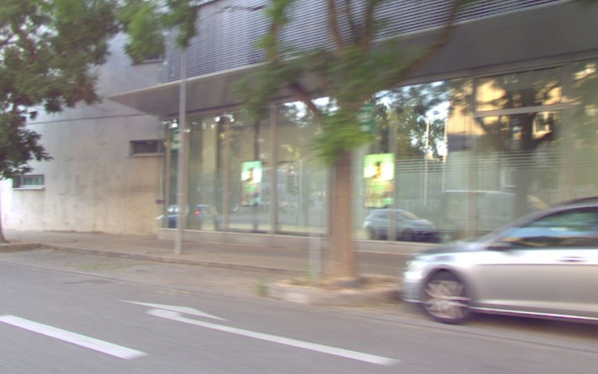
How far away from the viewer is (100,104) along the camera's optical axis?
1876 centimetres

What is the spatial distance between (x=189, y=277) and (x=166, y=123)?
378 inches

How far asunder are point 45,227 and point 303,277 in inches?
613

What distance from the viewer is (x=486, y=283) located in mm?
6579

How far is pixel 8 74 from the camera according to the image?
1419 cm

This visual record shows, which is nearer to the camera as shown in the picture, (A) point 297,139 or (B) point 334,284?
(B) point 334,284

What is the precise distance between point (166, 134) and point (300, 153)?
4619 millimetres

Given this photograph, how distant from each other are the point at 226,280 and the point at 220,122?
7632mm

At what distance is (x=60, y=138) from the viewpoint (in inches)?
856

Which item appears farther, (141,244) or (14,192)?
(14,192)

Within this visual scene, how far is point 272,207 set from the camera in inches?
604

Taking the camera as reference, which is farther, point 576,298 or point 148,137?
point 148,137

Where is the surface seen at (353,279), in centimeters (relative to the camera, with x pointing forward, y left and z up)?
(886, -82, -136)

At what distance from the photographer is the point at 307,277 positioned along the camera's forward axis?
32.6 feet

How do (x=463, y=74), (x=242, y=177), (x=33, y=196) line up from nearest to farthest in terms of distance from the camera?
(x=463, y=74) → (x=242, y=177) → (x=33, y=196)

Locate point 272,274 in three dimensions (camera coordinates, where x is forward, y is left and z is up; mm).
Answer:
(11341, 523, -1676)

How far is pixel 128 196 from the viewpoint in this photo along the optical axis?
2015 cm

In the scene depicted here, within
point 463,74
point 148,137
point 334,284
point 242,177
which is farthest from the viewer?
point 148,137

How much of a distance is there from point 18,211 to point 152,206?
272 inches

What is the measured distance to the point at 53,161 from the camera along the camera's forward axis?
19181 mm

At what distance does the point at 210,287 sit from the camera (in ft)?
32.4

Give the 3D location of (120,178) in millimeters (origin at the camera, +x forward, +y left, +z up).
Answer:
(20317, 6325, 284)

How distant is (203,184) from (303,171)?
10.5 ft
